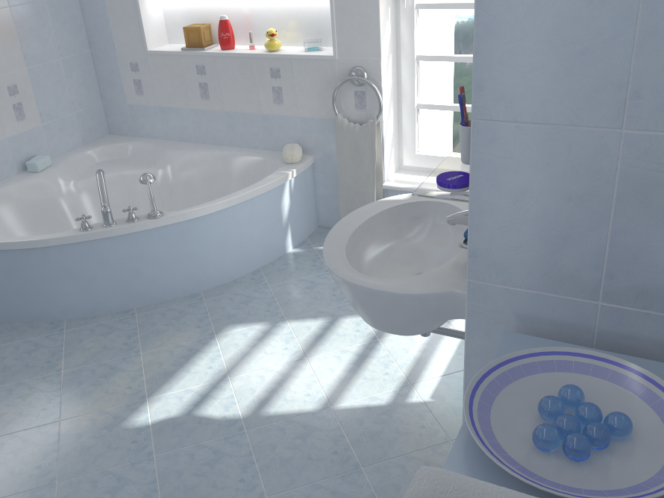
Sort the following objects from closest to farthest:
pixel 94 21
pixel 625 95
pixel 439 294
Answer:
pixel 625 95 → pixel 439 294 → pixel 94 21

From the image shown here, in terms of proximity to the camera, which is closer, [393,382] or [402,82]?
[393,382]

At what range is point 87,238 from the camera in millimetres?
3032

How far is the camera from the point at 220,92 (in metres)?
3.86

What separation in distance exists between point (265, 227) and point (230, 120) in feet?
2.65

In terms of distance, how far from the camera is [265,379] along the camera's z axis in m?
2.70

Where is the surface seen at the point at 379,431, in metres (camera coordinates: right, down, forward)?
(0.17, 0.66, 2.39)

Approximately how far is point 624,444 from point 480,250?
0.44 m

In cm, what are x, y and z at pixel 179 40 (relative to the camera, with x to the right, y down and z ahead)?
(-94, -128, 406)

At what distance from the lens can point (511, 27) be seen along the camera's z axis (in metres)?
1.09

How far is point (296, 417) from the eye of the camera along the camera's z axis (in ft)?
8.15

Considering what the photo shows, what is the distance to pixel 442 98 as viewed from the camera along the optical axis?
3.48 m

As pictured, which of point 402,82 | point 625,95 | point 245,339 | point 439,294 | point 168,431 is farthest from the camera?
point 402,82

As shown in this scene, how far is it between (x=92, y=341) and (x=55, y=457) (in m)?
0.74

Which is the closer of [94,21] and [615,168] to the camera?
[615,168]

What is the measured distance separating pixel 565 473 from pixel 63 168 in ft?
11.9

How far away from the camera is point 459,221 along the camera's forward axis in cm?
179

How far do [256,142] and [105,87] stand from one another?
114 cm

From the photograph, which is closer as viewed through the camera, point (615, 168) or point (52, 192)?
point (615, 168)

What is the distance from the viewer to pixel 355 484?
218 centimetres

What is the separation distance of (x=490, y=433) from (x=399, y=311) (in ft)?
2.19

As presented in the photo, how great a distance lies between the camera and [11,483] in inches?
89.9

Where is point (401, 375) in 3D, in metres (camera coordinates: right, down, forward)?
(0.28, 0.51, 2.66)
